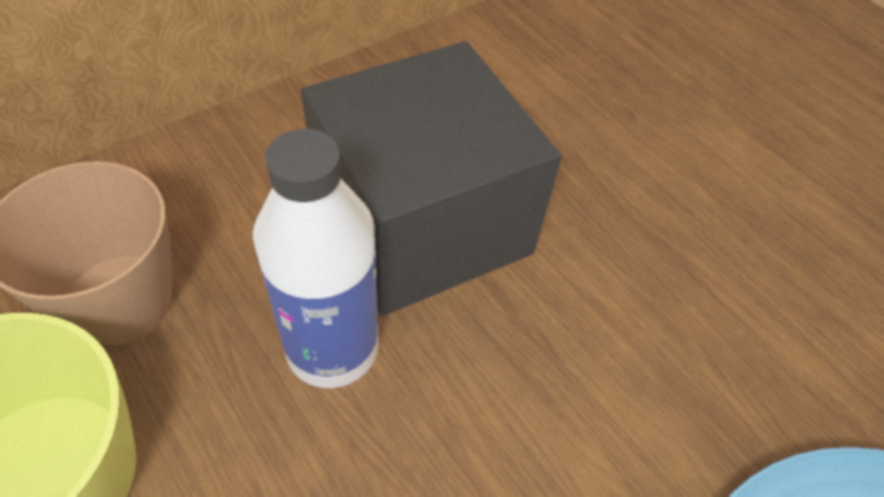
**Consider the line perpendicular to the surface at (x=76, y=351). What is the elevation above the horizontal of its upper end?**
9°.

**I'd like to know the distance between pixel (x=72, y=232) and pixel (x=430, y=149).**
221 millimetres.

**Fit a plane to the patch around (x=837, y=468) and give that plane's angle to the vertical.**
56°.

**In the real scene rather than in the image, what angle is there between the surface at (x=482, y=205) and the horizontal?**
90°.

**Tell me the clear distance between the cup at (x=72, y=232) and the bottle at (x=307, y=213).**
60 millimetres.

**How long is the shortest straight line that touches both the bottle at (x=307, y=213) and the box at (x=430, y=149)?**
7 millimetres.

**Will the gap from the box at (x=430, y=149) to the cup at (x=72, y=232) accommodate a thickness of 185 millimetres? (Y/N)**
N.

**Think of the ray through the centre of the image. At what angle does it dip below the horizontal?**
54°.

